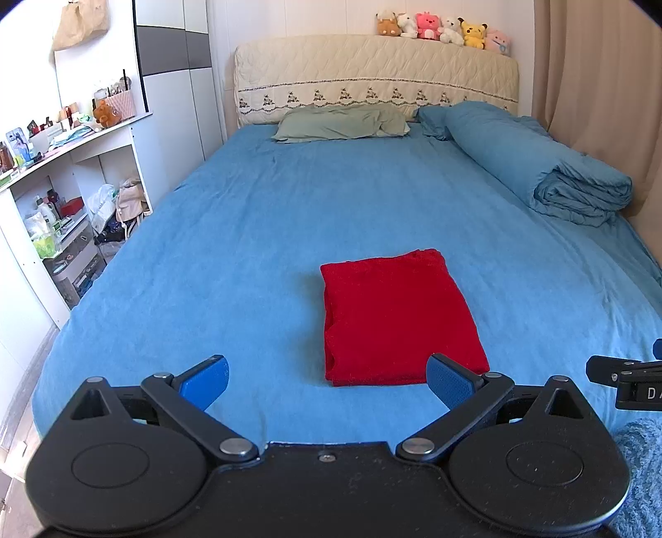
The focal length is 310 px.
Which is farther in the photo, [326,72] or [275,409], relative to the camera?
[326,72]

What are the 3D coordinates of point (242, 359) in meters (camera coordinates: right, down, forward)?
(-0.129, 0.106, 0.439)

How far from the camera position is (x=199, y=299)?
1.777ft

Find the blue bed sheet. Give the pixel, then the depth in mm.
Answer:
(248, 231), 726 mm

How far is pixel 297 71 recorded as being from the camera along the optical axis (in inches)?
60.56

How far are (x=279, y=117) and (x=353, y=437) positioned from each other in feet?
6.110

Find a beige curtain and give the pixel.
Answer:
(599, 83)

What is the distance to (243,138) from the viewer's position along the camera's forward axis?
56.02 inches

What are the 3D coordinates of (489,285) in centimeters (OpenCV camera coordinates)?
(30.9, -0.5, 54.1)

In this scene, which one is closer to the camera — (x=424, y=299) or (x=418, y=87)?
(x=424, y=299)

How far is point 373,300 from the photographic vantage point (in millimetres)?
521

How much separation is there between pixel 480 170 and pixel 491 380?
3.809 ft

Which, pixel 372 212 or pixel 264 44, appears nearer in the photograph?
pixel 372 212

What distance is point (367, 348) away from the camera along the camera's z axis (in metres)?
0.443

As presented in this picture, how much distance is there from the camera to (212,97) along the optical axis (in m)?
1.641

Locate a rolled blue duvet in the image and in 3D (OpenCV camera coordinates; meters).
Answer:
(538, 165), at (0.620, -0.364, 0.711)

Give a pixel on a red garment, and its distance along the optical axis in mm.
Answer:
(393, 318), 485 mm

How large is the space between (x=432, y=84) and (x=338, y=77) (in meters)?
0.573

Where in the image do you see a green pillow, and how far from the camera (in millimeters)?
(343, 122), 1374 millimeters

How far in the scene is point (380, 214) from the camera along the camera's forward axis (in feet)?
2.509

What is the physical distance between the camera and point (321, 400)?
0.384 metres

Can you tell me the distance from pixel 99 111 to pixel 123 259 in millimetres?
741
